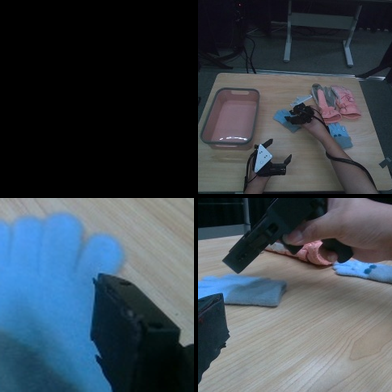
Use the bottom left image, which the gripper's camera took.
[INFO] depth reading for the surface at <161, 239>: 19 cm
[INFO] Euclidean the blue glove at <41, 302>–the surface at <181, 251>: 8 cm
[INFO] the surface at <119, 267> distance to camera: 17 cm
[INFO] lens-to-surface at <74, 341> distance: 13 cm
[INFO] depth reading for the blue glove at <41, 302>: 14 cm
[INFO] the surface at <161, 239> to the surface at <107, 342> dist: 11 cm
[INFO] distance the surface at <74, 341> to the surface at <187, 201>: 12 cm
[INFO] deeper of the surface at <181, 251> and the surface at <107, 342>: The surface at <181, 251>
